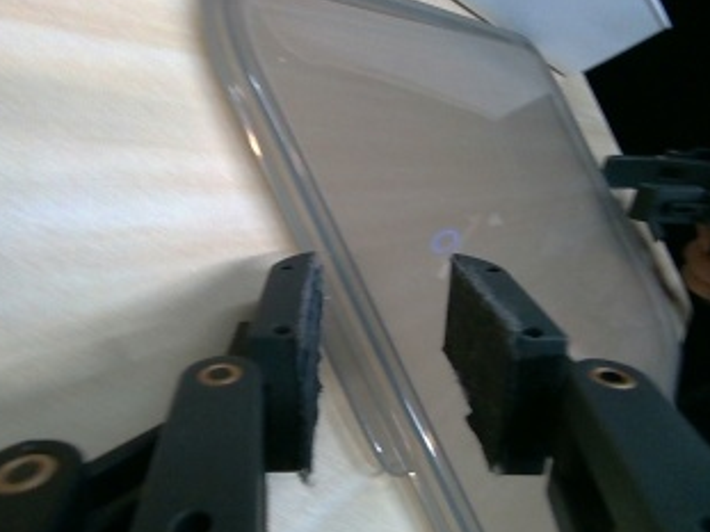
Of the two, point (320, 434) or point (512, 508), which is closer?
point (320, 434)

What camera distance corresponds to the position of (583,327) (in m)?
0.24

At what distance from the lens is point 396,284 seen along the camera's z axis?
13.9 centimetres

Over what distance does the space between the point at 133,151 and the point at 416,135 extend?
0.369ft

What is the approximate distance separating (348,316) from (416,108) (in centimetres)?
10.9

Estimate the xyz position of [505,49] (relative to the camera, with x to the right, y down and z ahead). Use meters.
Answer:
(0.093, -0.135, 0.309)

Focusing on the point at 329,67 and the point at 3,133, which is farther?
the point at 329,67

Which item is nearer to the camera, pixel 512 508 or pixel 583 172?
pixel 512 508

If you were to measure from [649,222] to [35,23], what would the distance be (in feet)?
1.12

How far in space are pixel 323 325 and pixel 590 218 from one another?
0.26 metres

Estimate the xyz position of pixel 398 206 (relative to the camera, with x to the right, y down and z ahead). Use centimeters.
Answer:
(1.4, -1.9, 16.1)

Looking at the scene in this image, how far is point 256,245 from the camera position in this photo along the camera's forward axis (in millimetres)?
98

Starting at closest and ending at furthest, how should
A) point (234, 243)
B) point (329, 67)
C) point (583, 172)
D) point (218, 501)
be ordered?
point (218, 501) → point (234, 243) → point (329, 67) → point (583, 172)

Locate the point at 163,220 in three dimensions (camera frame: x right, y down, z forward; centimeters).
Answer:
(-3.8, -0.9, 9.7)

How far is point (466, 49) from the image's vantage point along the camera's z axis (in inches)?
10.09

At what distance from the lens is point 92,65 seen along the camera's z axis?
0.10 meters

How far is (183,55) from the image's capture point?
101 millimetres

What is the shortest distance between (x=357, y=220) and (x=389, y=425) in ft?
0.18

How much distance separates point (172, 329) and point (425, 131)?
133 mm

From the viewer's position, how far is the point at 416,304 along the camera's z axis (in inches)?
5.68

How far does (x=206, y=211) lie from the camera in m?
0.09

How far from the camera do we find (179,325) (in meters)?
0.09

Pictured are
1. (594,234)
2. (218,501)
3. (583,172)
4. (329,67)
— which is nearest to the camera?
(218,501)
